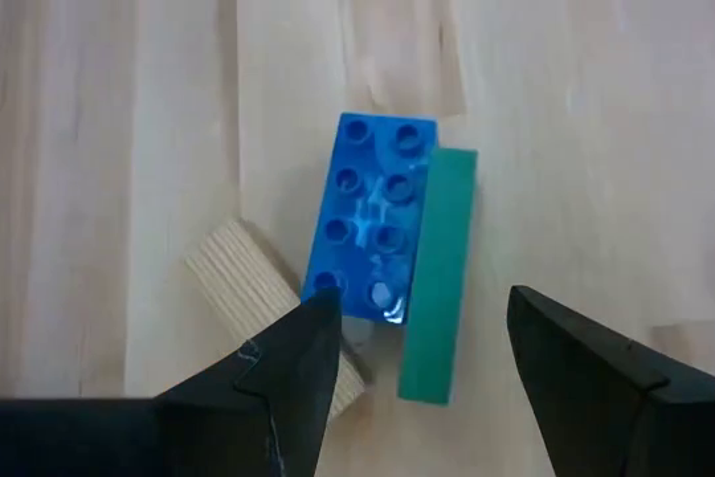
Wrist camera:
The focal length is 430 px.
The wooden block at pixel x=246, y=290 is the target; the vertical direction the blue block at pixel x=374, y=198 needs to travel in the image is down.
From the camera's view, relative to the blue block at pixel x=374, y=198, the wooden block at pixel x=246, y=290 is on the left.
